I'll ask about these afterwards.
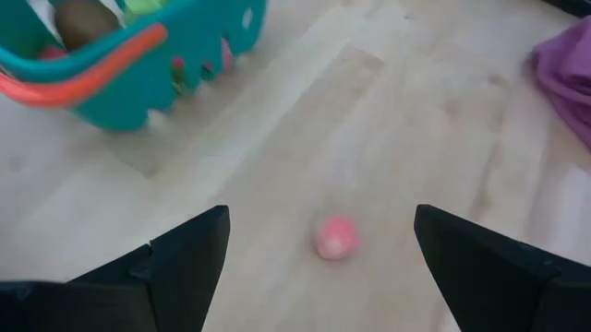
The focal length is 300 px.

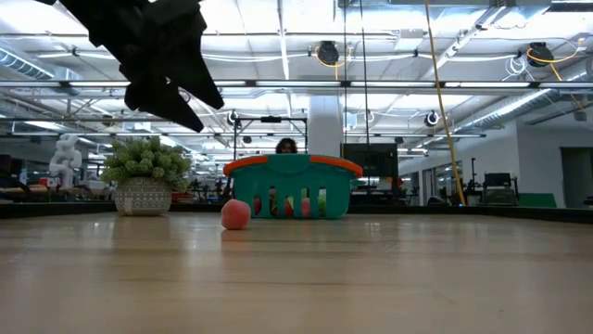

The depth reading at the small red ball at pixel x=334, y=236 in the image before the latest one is 0.210 m.
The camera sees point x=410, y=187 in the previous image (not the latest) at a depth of 0.263 m.
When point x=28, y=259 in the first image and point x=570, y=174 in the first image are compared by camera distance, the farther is point x=570, y=174 in the first image.
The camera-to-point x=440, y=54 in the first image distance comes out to 0.349 m.
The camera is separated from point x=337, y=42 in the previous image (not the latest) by 0.333 m.
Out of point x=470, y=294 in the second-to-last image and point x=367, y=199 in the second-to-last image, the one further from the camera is point x=367, y=199 in the second-to-last image.
